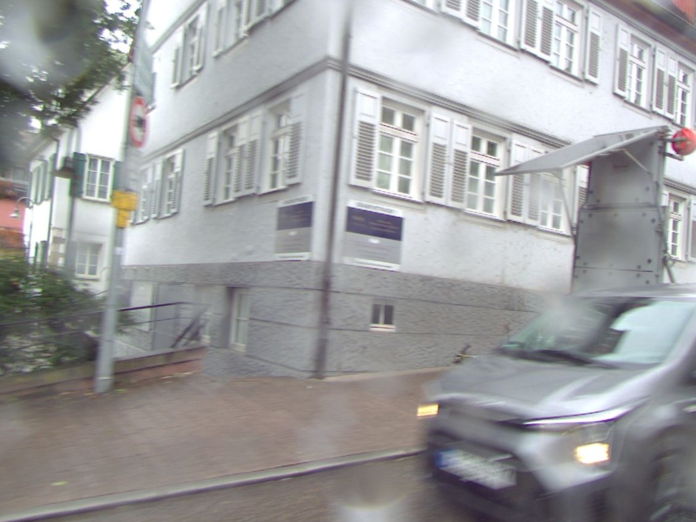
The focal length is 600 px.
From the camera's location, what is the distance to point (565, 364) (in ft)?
13.4

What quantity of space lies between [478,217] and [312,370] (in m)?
4.08

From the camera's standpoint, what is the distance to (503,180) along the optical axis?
10.6 meters

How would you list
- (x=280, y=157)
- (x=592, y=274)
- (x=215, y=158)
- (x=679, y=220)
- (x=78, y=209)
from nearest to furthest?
1. (x=592, y=274)
2. (x=280, y=157)
3. (x=215, y=158)
4. (x=679, y=220)
5. (x=78, y=209)

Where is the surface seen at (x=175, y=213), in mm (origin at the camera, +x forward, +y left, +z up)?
(13001, 3798, 1006)

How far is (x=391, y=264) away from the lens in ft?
29.8

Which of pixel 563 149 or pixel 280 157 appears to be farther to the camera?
pixel 563 149

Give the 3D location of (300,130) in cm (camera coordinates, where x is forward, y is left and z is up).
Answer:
(869, 69, 181)

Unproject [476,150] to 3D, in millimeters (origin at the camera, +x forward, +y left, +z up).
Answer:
(10300, -2191, 1810)

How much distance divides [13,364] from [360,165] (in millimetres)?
5091

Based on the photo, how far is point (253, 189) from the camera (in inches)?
388

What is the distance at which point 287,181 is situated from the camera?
29.1ft

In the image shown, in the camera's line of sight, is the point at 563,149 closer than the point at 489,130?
No

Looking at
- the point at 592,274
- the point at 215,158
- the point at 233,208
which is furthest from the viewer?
the point at 215,158

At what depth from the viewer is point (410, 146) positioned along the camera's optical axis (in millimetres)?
9461

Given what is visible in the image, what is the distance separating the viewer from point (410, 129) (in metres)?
9.47

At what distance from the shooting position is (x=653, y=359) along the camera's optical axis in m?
3.64

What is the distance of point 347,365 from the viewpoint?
336 inches

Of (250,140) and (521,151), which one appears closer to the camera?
(250,140)

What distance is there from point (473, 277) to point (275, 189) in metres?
3.60

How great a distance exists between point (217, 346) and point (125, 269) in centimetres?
652

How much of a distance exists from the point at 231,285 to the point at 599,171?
245 inches

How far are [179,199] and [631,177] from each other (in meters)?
8.77
